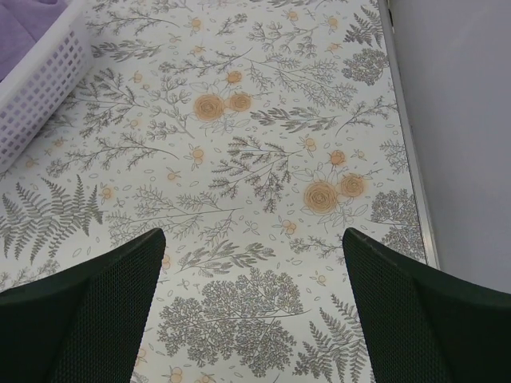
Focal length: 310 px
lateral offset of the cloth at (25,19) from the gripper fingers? My estimate is 26.2 cm left.
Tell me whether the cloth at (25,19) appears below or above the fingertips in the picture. In the picture, the cloth at (25,19) is above the fingertips.
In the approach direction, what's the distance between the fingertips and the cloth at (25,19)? Approx. 29.8 cm.
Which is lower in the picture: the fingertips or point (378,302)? Point (378,302) is lower in the picture.
